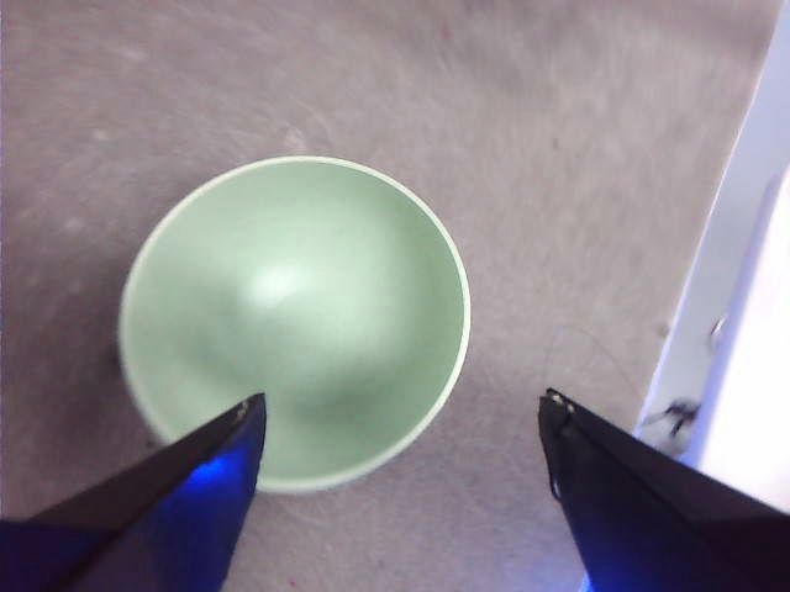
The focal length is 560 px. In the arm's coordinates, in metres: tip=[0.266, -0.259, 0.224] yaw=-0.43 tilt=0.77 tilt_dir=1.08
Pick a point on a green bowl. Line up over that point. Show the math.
Green bowl: at (303, 283)
Going straight down, the gripper lands at: (385, 490)
Offset right in the picture ≈ -0.053 m
Offset up in the picture ≈ 0.118 m
Picture right, in the arm's axes = (cos(yaw), sin(yaw)) = (cos(-0.43), sin(-0.43)) = (0.909, -0.417)
Picture up, in the arm's axes = (-sin(yaw), cos(yaw)) = (0.417, 0.909)
Move = offset right × picture right + offset up × picture up = -0.053 × (0.909, -0.417) + 0.118 × (0.417, 0.909) = (0.001, 0.129) m
Goal = tip + move = (0.266, -0.259) + (0.001, 0.129) = (0.267, -0.130) m
Distance to move = √(0.001² + 0.129²) = 0.129 m
Already lined up (within 0.02 m)? 0.129 ≥ 0.02, so no
